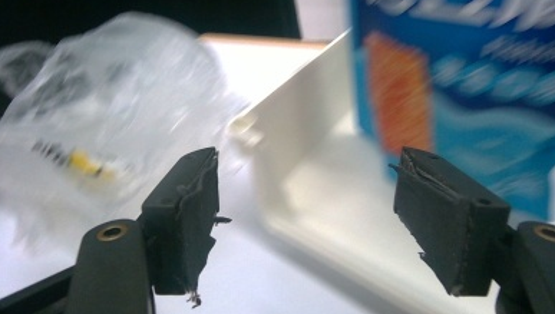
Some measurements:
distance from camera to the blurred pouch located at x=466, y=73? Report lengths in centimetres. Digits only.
17.8
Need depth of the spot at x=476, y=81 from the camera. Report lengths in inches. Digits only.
6.9
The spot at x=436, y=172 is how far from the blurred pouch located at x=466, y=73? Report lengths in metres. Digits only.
0.130
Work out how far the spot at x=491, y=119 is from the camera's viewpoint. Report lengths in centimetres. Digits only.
18.2
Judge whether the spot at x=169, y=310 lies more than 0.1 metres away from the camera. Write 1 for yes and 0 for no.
1
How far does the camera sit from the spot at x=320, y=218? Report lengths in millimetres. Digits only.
241
